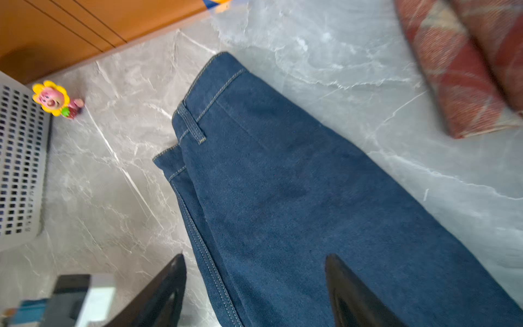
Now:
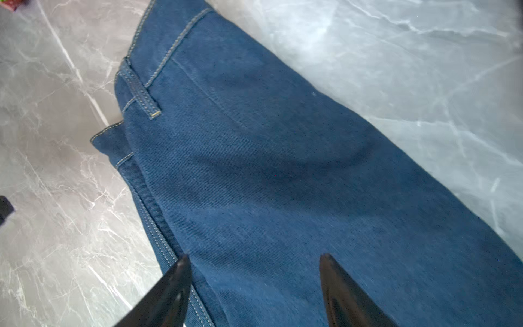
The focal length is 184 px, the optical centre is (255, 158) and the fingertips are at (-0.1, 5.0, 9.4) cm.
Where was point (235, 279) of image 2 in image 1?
[254, 273]
